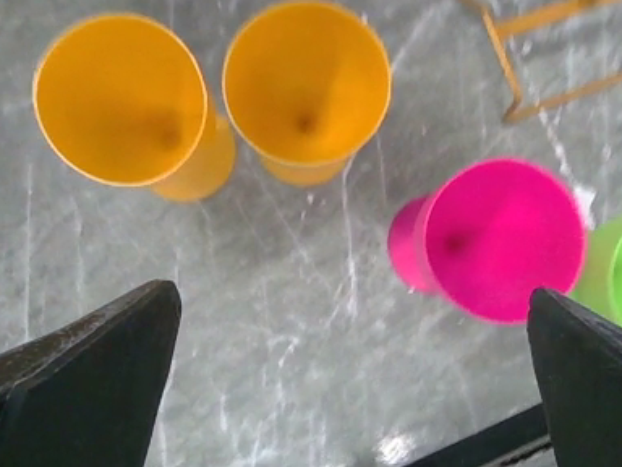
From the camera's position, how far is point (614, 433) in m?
0.098

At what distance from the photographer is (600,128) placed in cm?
48.1

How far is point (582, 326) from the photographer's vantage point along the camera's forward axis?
0.368ft

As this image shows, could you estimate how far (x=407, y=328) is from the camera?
476 mm

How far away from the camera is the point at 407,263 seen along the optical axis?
1.484ft

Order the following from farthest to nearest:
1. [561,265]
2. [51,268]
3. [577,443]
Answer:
[51,268], [561,265], [577,443]

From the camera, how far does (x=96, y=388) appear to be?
10.2 centimetres

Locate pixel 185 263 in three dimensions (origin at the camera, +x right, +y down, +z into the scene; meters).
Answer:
(-0.091, 0.022, 0.476)

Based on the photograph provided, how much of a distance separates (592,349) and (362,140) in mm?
217

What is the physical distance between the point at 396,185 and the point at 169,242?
0.570ft

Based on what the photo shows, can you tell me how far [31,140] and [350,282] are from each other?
257 mm

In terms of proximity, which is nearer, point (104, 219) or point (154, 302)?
point (154, 302)

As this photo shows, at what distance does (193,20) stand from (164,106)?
0.093 metres

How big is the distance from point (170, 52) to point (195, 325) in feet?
0.696

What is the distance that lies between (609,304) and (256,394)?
26.3 cm

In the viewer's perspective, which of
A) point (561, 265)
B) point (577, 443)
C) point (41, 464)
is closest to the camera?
point (41, 464)

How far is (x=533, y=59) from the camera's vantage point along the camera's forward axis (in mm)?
482

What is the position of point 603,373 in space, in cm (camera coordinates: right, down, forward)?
(4.8, 2.3, 10.2)

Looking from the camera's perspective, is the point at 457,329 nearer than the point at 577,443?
No

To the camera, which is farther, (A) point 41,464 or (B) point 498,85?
(B) point 498,85

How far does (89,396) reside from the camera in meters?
0.101

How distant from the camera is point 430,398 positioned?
0.475 metres

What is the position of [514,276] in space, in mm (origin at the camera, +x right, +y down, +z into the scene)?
(119, 25, 363)
